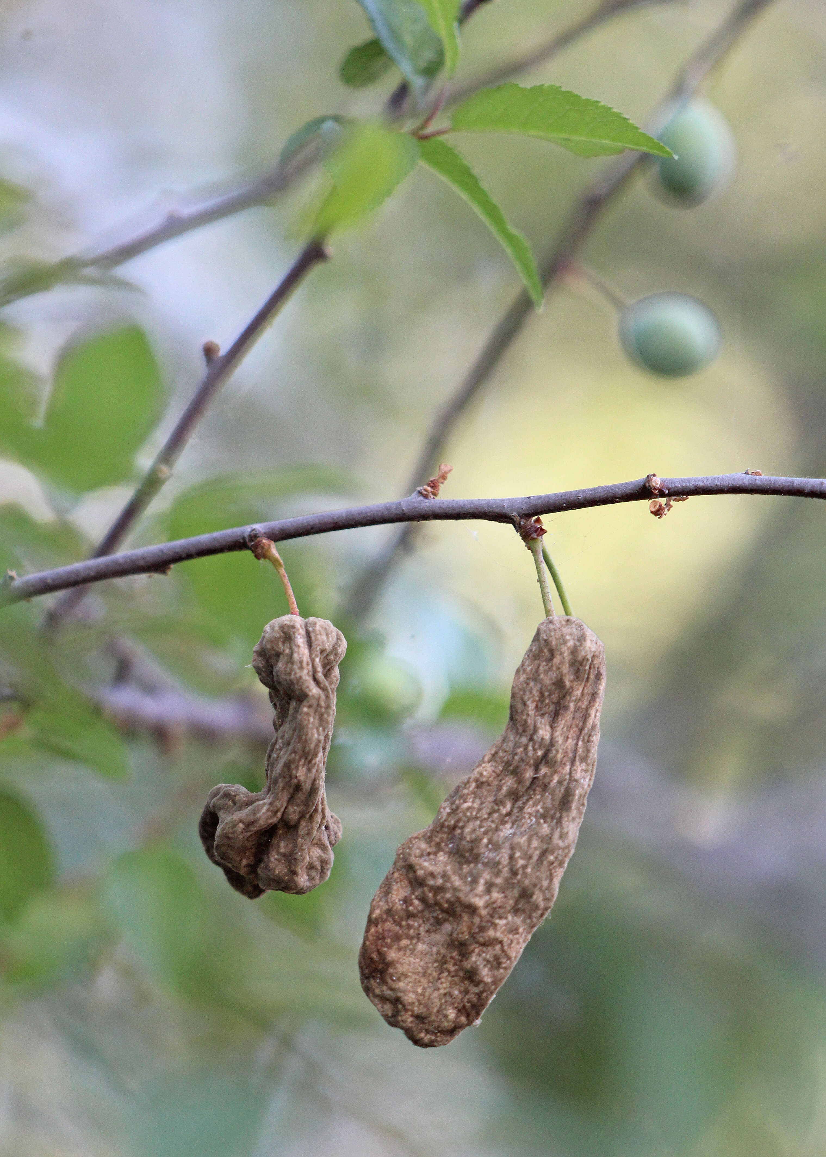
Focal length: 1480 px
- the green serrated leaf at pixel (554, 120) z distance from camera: 0.159 metres.
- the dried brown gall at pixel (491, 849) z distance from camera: 0.151 metres.
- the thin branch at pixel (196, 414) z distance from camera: 0.189 metres.
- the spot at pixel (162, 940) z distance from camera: 0.218 metres.
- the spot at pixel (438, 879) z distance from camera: 0.150 metres.
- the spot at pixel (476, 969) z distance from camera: 0.149 metres.
